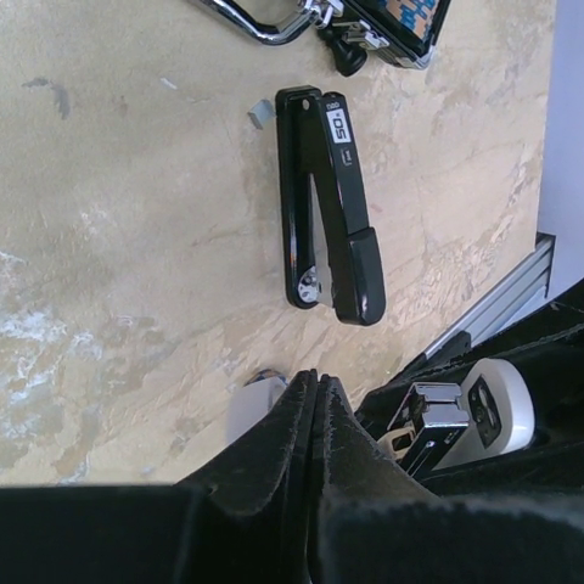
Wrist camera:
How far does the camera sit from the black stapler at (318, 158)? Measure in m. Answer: 0.314 m
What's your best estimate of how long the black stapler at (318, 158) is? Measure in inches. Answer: 5.5 in
